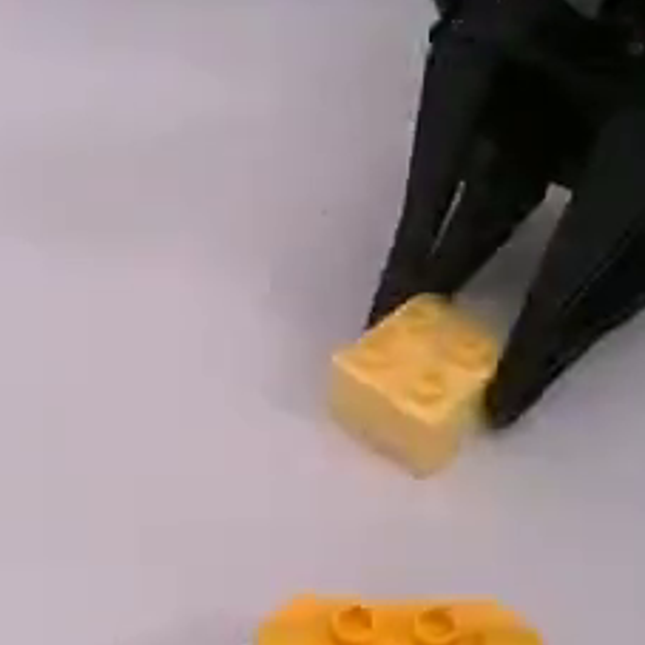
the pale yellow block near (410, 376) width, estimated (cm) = 3
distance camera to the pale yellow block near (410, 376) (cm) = 27
